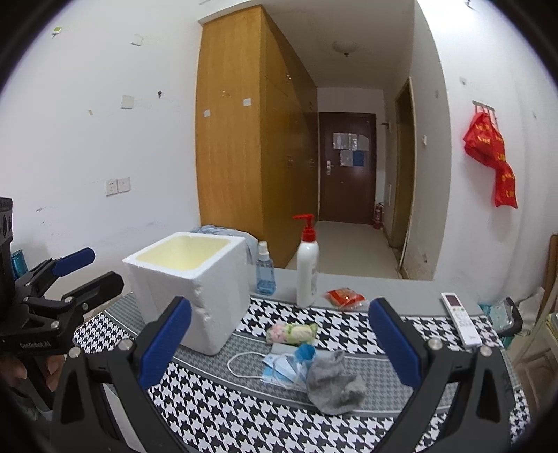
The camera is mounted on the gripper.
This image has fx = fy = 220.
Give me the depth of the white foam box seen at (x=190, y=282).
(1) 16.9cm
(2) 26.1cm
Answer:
2
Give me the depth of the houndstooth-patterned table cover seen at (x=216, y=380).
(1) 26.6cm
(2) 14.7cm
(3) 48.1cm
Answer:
1
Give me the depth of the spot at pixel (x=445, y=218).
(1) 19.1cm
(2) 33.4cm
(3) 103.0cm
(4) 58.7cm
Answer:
3
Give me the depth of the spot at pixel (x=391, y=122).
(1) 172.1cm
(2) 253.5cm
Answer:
2
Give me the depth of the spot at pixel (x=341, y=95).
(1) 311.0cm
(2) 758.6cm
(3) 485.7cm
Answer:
1
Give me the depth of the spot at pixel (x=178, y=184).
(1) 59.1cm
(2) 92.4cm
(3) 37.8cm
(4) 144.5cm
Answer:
4
